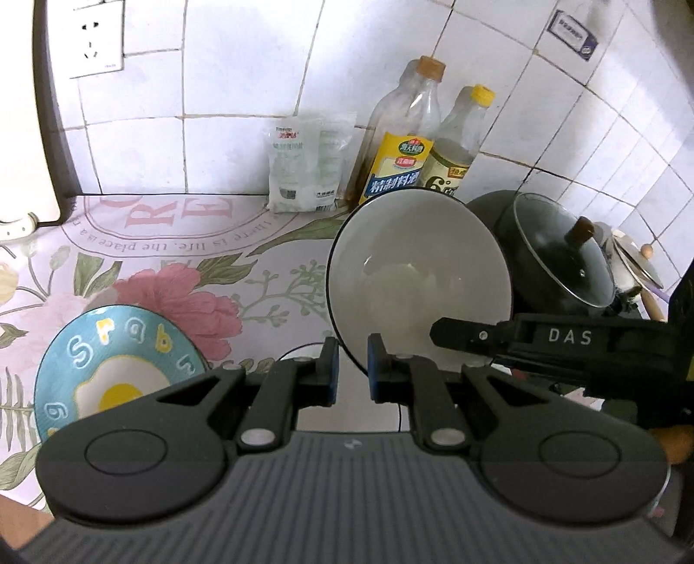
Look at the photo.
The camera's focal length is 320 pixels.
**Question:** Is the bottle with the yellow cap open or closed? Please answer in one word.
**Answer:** Closed

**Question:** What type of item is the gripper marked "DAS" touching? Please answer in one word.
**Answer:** Dish

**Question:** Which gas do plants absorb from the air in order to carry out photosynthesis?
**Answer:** Carbon dioxide

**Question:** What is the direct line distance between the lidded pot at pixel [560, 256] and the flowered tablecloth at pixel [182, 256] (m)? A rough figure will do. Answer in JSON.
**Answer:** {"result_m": 0.53}

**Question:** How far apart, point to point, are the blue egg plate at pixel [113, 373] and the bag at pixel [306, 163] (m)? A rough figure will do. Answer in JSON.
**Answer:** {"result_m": 0.34}

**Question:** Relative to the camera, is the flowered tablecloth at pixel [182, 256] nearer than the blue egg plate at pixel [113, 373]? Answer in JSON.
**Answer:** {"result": false}

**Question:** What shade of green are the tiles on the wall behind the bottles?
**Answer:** The tiles on the wall are white rather than green.

